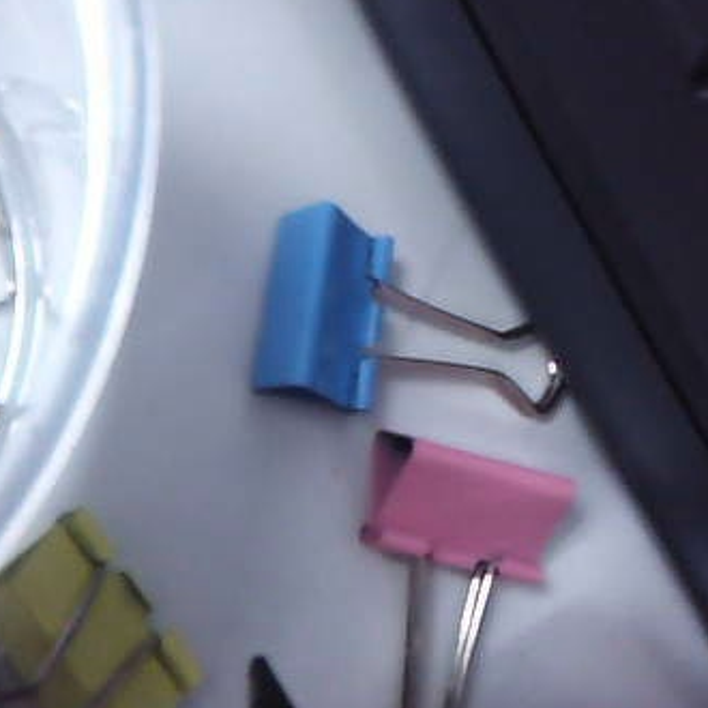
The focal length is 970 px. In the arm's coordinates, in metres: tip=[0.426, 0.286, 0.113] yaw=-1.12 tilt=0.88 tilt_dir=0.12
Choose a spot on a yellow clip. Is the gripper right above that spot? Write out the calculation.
Yellow clip: at (86, 642)
Where the gripper would land: (89, 656)
Error right in the image ~ 0.000 m
Error up in the image ~ 0.001 m
Image right, in the arm's axes = (cos(yaw), sin(yaw)) = (cos(-1.12), sin(-1.12)) = (0.436, -0.900)
Image up, in the arm's axes = (-sin(yaw), cos(yaw)) = (0.900, 0.436)
Move = error right * image right + error up * image up = 0.000 * (0.436, -0.900) + 0.001 * (0.900, 0.436) = (0.001, 0.000) m
New position = tip + move = (0.426, 0.286) + (0.001, 0.000) = (0.427, 0.286) m
Distance to move = sqrt(0.001**2 + 0.000**2) = 0.001 m
Lined up (within 0.02 m)? 0.001 < 0.02, so yes
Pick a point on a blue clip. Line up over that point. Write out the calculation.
Blue clip: at (322, 331)
Where the gripper would land: (89, 656)
Error right in the image ~ 0.027 m
Error up in the image ~ 0.040 m
Image right, in the arm's axes = (cos(yaw), sin(yaw)) = (cos(-1.12), sin(-1.12)) = (0.436, -0.900)
Image up, in the arm's axes = (-sin(yaw), cos(yaw)) = (0.900, 0.436)
Move = error right * image right + error up * image up = 0.027 * (0.436, -0.900) + 0.040 * (0.900, 0.436) = (0.048, -0.007) m
New position = tip + move = (0.426, 0.286) + (0.048, -0.007) = (0.474, 0.279) m
Distance to move = sqrt(0.048**2 + (-0.007)**2) = 0.049 m
Lined up before the move (within 0.02 m)? 0.049 >= 0.02, so no
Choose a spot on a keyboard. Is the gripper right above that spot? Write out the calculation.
Keyboard: at (683, 104)
Where the gripper would land: (89, 656)
Error right in the image ~ 0.076 m
Error up in the image ~ 0.074 m
Image right, in the arm's axes = (cos(yaw), sin(yaw)) = (cos(-1.12), sin(-1.12)) = (0.436, -0.900)
Image up, in the arm's axes = (-sin(yaw), cos(yaw)) = (0.900, 0.436)
Move = error right * image right + error up * image up = 0.076 * (0.436, -0.900) + 0.074 * (0.900, 0.436) = (0.100, -0.036) m
New position = tip + move = (0.426, 0.286) + (0.100, -0.036) = (0.526, 0.250) m
Distance to move = sqrt(0.100**2 + (-0.036)**2) = 0.106 m
Lined up (within 0.02 m)? 0.106 >= 0.02, so no
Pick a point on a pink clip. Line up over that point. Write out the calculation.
Pink clip: at (468, 513)
Where the gripper would land: (89, 656)
Error right in the image ~ 0.051 m
Error up in the image ~ 0.018 m
Image right, in the arm's axes = (cos(yaw), sin(yaw)) = (cos(-1.12), sin(-1.12)) = (0.436, -0.900)
Image up, in the arm's axes = (-sin(yaw), cos(yaw)) = (0.900, 0.436)
Move = error right * image right + error up * image up = 0.051 * (0.436, -0.900) + 0.018 * (0.900, 0.436) = (0.038, -0.038) m
New position = tip + move = (0.426, 0.286) + (0.038, -0.038) = (0.464, 0.248) m
Distance to move = sqrt(0.038**2 + (-0.038)**2) = 0.054 m
Lined up before the move (within 0.02 m)? 0.054 >= 0.02, so no
